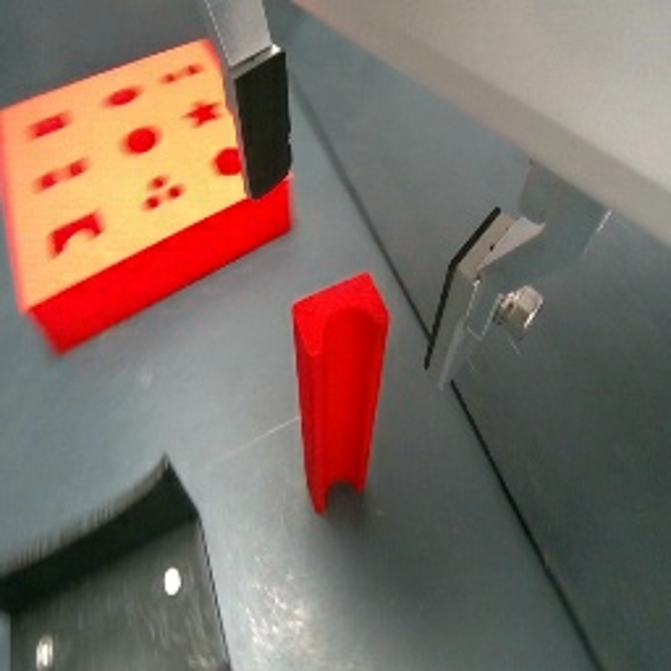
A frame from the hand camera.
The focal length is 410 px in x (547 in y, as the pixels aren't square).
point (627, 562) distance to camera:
9.4 inches.
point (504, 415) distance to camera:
11.7 inches.
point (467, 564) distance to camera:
10.8 inches.
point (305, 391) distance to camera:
7.9 inches.
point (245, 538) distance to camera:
11.1 inches.
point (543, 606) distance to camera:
10.4 inches.
